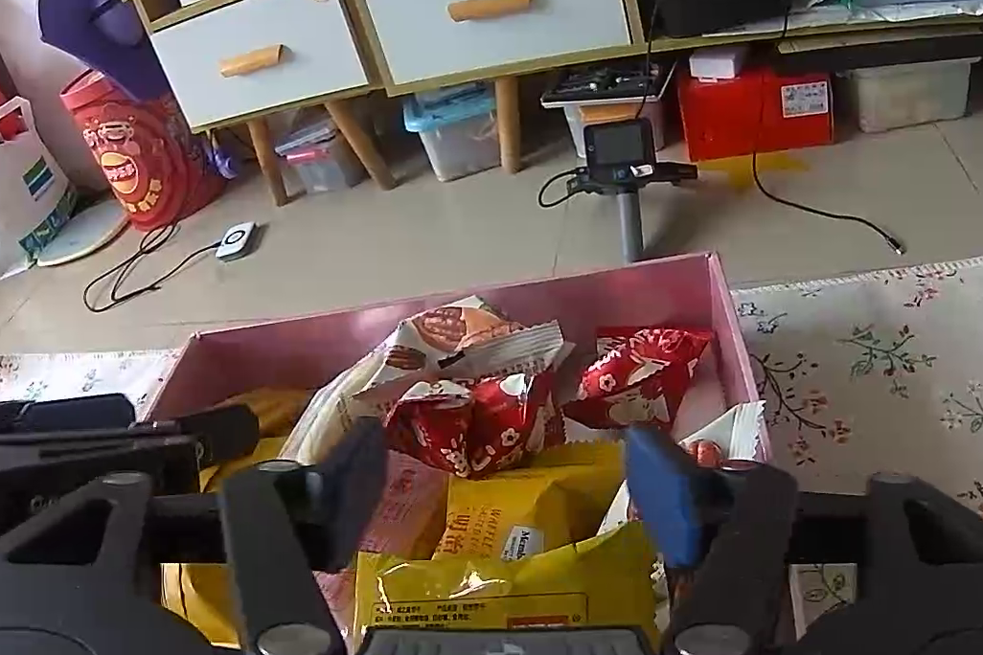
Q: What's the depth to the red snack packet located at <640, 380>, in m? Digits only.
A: 0.248
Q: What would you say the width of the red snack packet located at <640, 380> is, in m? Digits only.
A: 0.034
